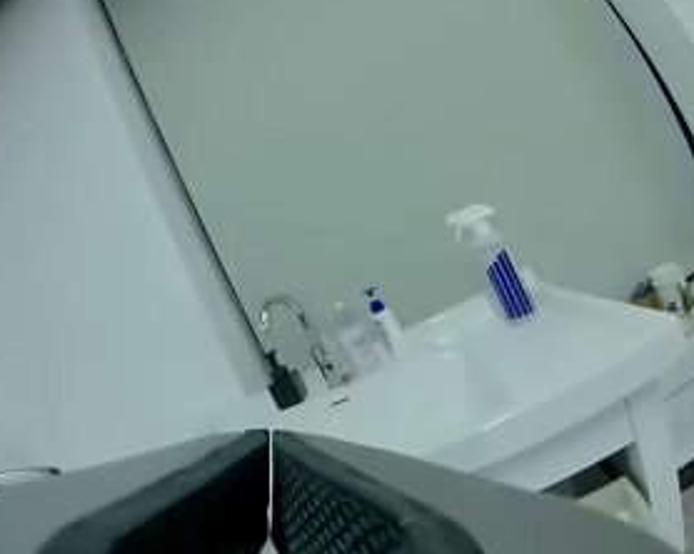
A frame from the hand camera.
Find the depth of the spot at (255, 83).
=> From the lens, the spot at (255, 83) is about 109 cm away.
Find the depth of the spot at (235, 338).
=> The spot at (235, 338) sits 107 cm from the camera.
Estimate the camera's range to the spot at (473, 452).
=> Measured from the camera, the spot at (473, 452) is 42 cm away.
How far away from the viewer does the spot at (358, 168) sit?
=> By my estimate, the spot at (358, 168) is 109 cm from the camera.
